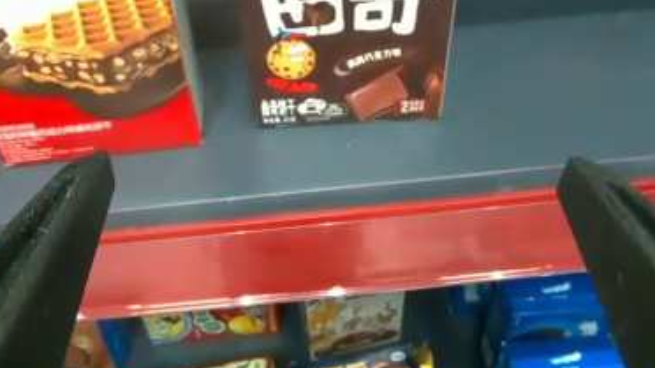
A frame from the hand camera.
<question>Say which is more distant from the camera: the point at (458, 323) or the point at (379, 166).</question>
<answer>the point at (458, 323)</answer>
<question>Say which is more distant from the camera: the point at (37, 317) or the point at (279, 106).</question>
<answer>the point at (279, 106)</answer>
<question>Say which is more distant from the camera: the point at (404, 261) or the point at (620, 2).</question>
<answer>the point at (620, 2)</answer>
<question>Is distance camera to the point at (356, 201) smaller than 600 millimetres?</question>
<answer>yes</answer>
<question>Measure how far the point at (356, 201) and the point at (620, 2) are from each other. I need it in mm. A rough figure will do. Don't use digits.</question>
<answer>two hundred twenty-six millimetres</answer>
